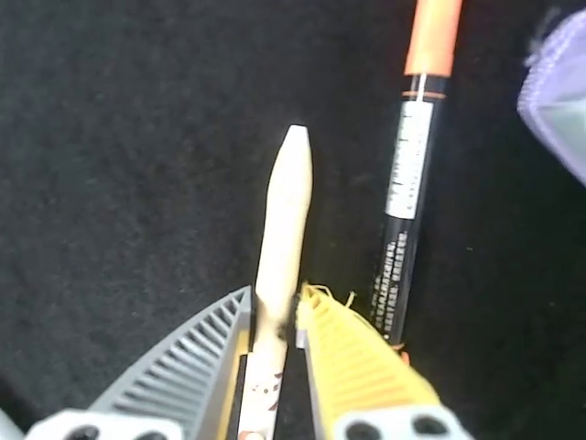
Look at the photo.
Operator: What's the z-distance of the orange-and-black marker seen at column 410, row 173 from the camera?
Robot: I'd estimate 0.107m.
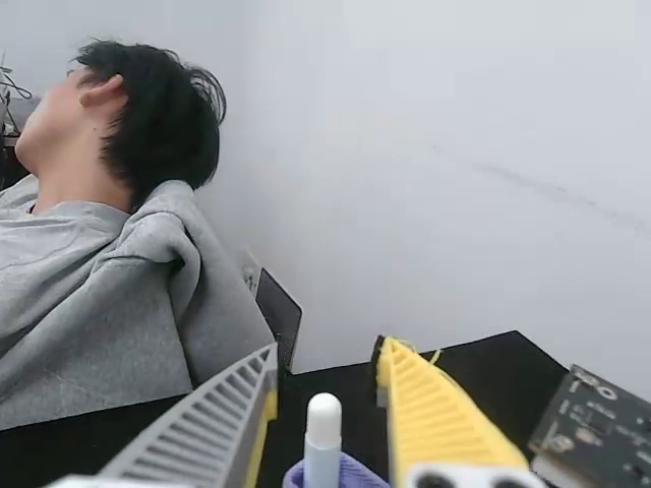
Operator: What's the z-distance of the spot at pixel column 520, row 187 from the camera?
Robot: I'd estimate 0.692m.
